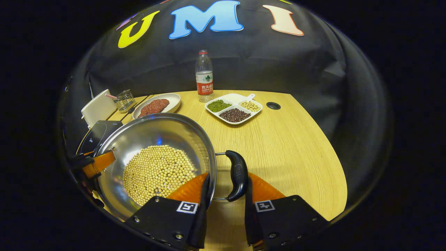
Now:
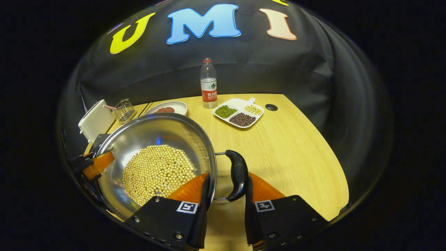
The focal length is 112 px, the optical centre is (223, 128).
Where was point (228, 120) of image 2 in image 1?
[218, 114]
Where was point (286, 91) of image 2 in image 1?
[294, 90]
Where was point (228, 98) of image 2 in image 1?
[226, 93]
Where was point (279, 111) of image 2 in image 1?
[282, 110]
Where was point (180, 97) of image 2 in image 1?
[179, 91]
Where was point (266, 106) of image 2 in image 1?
[267, 104]
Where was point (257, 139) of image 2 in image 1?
[247, 139]
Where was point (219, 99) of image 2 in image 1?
[216, 93]
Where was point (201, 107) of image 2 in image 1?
[197, 101]
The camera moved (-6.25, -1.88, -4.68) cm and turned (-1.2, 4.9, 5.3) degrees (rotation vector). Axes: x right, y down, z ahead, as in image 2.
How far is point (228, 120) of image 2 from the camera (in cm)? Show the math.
Same point in image 1: (218, 114)
Lens distortion: small
Corrected for the turn = (218, 114) rotated by (1.2, -4.9, -5.3) degrees = (207, 112)
Disparity in x = 207 - 228 = -21 px
Pixels from centre = 207 - 223 = -16 px
Depth = (focal length × move right - pixels from centre × move ahead) / disparity = (112 × (-6.25) - (-16) × (-4.68)) / (-21) = (-700 - 74.88) / (-21) = -774.88 / (-21) = 36.9 cm
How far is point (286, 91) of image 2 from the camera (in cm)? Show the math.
Same point in image 1: (294, 90)
Lens distortion: too large to triangulate
Depth ≈ 52.1 cm
